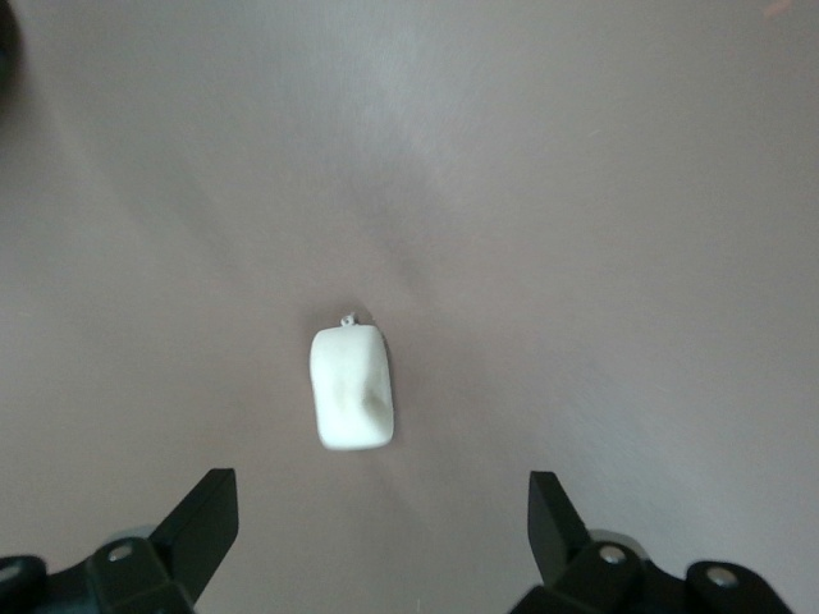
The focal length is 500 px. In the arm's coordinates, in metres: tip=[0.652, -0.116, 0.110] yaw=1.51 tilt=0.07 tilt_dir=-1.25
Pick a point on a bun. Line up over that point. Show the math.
Bun: at (352, 388)
Spot straight below the gripper: (409, 399)
Error right in the picture ~ -0.025 m
Error up in the picture ~ 0.016 m
Picture right, in the arm's axes = (cos(yaw), sin(yaw)) = (cos(1.51), sin(1.51)) = (0.061, 0.998)
Picture up, in the arm's axes = (-sin(yaw), cos(yaw)) = (-0.998, 0.061)
Move = error right * picture right + error up * picture up = -0.025 * (0.061, 0.998) + 0.016 * (-0.998, 0.061) = (-0.017, -0.024) m
New position = tip + move = (0.652, -0.116) + (-0.017, -0.024) = (0.635, -0.140) m
Distance to move = sqrt((-0.017)**2 + (-0.024)**2) = 0.029 m
Lined up before the move (within 0.02 m)? 0.029 >= 0.02, so no
